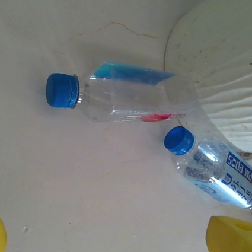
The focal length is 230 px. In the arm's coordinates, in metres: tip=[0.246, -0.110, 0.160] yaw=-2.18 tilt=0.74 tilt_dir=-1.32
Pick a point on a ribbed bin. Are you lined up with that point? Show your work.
Ribbed bin: at (244, 77)
Where the gripper would land if lowered straight down: (27, 192)
Error right in the image ≈ 0.173 m
Error up in the image ≈ 0.104 m
Image right, in the arm's axes = (cos(yaw), sin(yaw)) = (cos(-2.18), sin(-2.18)) = (-0.572, -0.820)
Image up, in the arm's axes = (-sin(yaw), cos(yaw)) = (0.820, -0.572)
Move = error right * image right + error up * image up = 0.173 * (-0.572, -0.820) + 0.104 * (0.820, -0.572) = (-0.014, -0.201) m
Target = tip + move = (0.246, -0.110) + (-0.014, -0.201) = (0.232, -0.311) m
Distance to move = sqrt((-0.014)^2 + (-0.201)^2) = 0.201 m
Lined up (within 0.02 m)? 0.201 >= 0.02, so no
